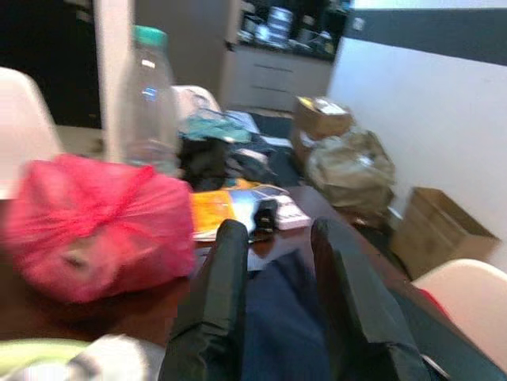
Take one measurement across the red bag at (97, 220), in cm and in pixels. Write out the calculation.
True size ~ 14.9 cm
Edge pixels: (93, 160), (104, 296)
Size in the image = sqrt((104 - 93)**2 + (296 - 160)**2) = 136 px
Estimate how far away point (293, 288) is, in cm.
33.8
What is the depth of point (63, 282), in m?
0.295
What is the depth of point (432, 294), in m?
0.551
